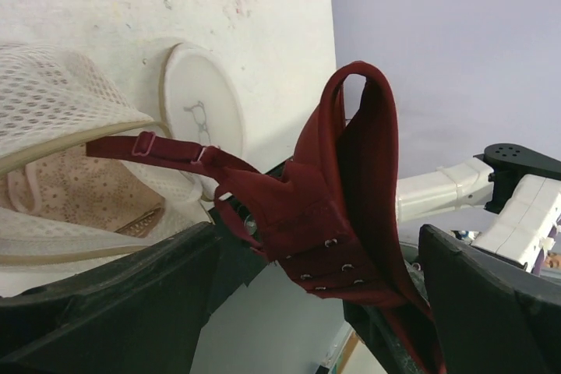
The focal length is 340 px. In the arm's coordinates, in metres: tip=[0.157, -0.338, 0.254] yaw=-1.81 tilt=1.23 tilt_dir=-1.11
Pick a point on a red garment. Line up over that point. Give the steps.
Red garment: pixel (322, 209)
Where the gripper would land: (316, 229)
Offset right in the picture ≈ -0.015 m
Offset up in the picture ≈ 0.014 m
Picture right, in the arm's axes = (cos(yaw), sin(yaw)) = (cos(-1.81), sin(-1.81)) = (-0.237, -0.972)
Picture up, in the arm's axes = (-sin(yaw), cos(yaw)) = (0.972, -0.237)
Move = offset right × picture right + offset up × picture up = -0.015 × (-0.237, -0.972) + 0.014 × (0.972, -0.237) = (0.017, 0.011) m
Goal = tip + move = (0.157, -0.338) + (0.017, 0.011) = (0.174, -0.327) m
Distance to move = √(0.017² + 0.011²) = 0.02025 m
Already lined up (within 0.02 m)? 0.02025 ≥ 0.02, so no
